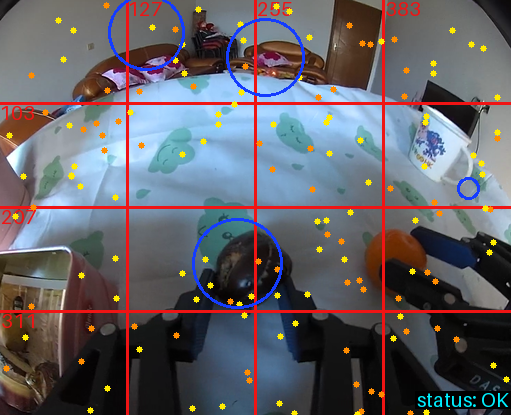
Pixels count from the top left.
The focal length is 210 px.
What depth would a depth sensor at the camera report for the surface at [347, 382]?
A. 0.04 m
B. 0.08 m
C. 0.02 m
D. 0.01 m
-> A
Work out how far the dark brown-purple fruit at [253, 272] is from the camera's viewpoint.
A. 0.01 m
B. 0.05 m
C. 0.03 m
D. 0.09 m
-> D
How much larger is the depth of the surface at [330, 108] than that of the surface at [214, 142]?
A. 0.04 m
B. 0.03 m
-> A
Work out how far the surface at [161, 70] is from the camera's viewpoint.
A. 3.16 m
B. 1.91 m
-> B
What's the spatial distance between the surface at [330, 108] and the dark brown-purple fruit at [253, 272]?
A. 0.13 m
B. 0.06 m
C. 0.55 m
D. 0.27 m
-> D
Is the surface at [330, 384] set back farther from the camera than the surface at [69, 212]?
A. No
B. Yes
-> A
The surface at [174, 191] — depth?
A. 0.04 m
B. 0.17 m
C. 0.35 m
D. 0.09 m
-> B
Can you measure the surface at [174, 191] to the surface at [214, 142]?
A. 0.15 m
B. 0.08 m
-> B
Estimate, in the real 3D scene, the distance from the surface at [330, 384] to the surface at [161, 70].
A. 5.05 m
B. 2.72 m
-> B
